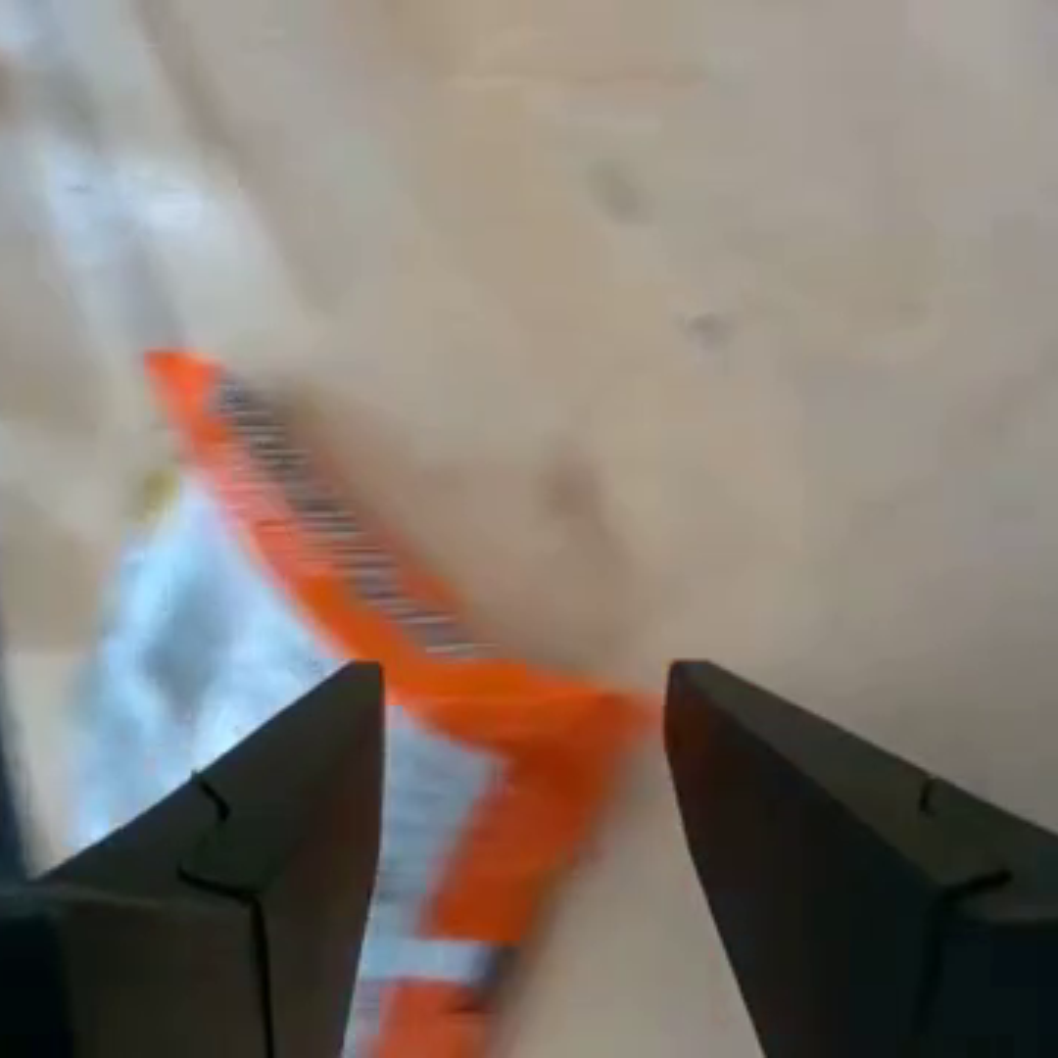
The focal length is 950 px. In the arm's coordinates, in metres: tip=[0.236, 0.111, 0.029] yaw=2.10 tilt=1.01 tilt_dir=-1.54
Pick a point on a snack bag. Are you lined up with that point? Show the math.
Snack bag: pixel (265, 592)
Spot straight below the gripper: (606, 690)
Error right in the picture ≈ -0.051 m
Error up in the picture ≈ 0.012 m
Picture right, in the arm's axes = (cos(yaw), sin(yaw)) = (cos(2.10), sin(2.10)) = (-0.505, 0.863)
Picture up, in the arm's axes = (-sin(yaw), cos(yaw)) = (-0.863, -0.505)
Move = error right × picture right + error up × picture up = -0.051 × (-0.505, 0.863) + 0.012 × (-0.863, -0.505) = (0.015, -0.050) m
Goal = tip + move = (0.236, 0.111) + (0.015, -0.050) = (0.251, 0.061) m
Length of the move = √(0.015² + (-0.050)²) = 0.052 m
Lined up (within 0.02 m)? 0.052 ≥ 0.02, so no
